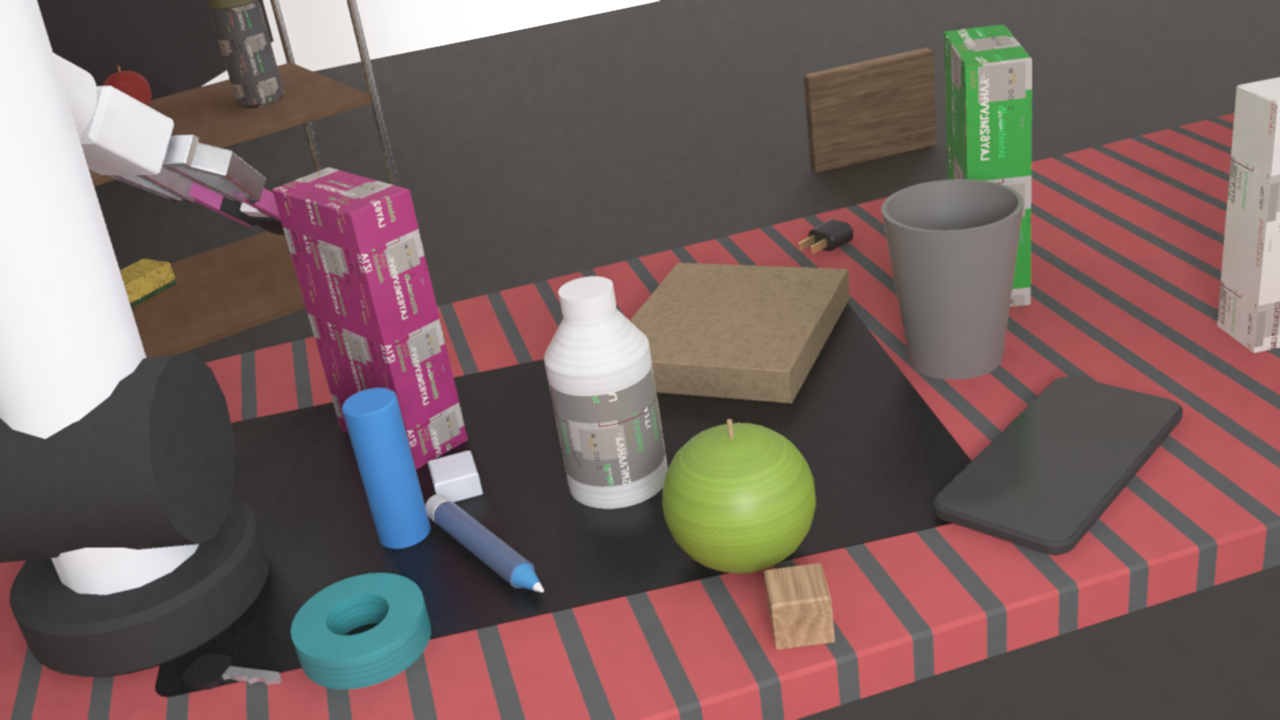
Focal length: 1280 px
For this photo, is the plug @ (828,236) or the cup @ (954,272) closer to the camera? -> the cup
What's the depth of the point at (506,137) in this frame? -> 152.6 in
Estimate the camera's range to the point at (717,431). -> 25.8 in
